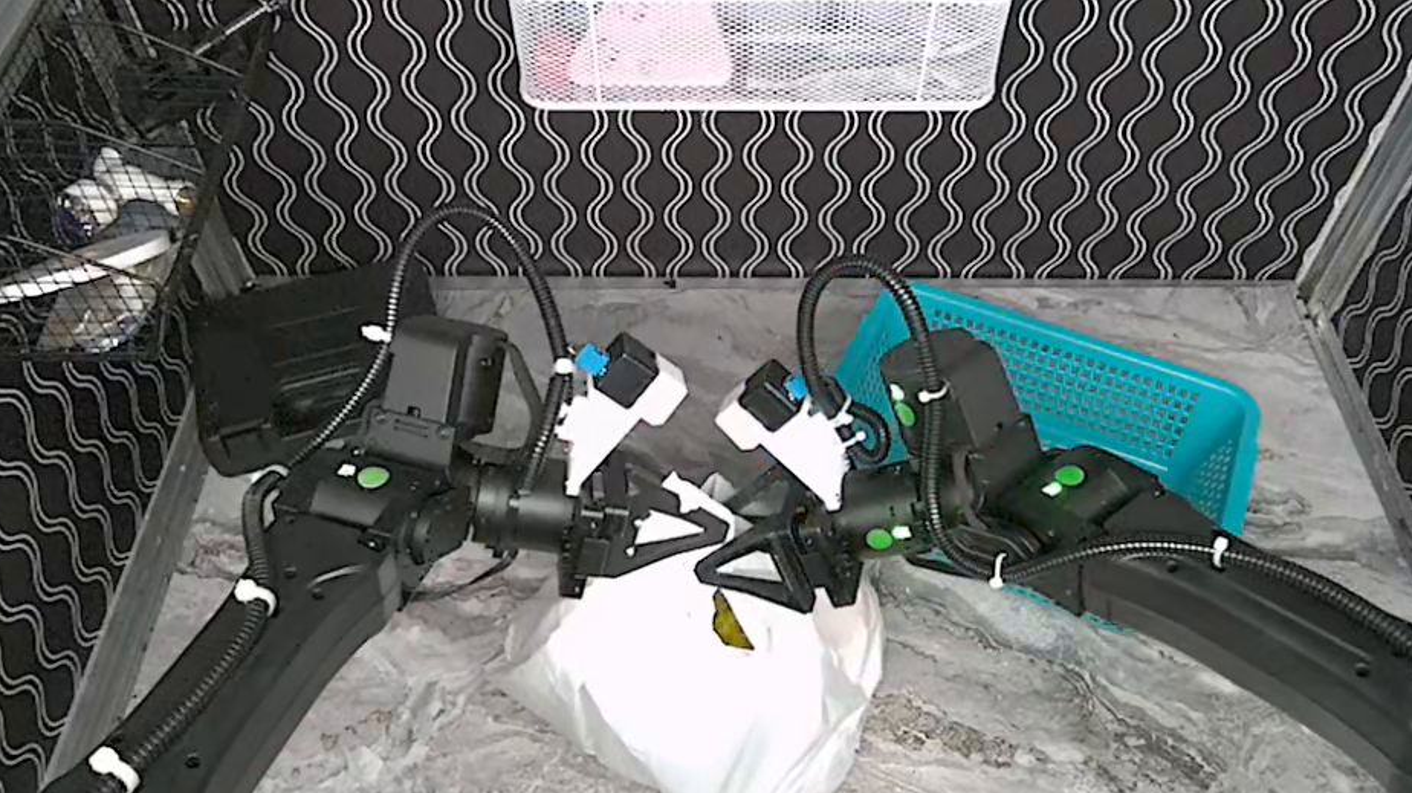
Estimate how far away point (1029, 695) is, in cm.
94.4
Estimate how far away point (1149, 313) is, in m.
1.216
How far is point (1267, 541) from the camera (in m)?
1.034
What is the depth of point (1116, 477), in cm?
61.2
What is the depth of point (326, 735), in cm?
91.7
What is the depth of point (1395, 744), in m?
0.475
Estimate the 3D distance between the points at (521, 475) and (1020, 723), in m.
0.493
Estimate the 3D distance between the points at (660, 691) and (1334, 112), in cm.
85.5
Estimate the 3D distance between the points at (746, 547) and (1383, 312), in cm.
83.1
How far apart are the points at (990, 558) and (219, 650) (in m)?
0.387
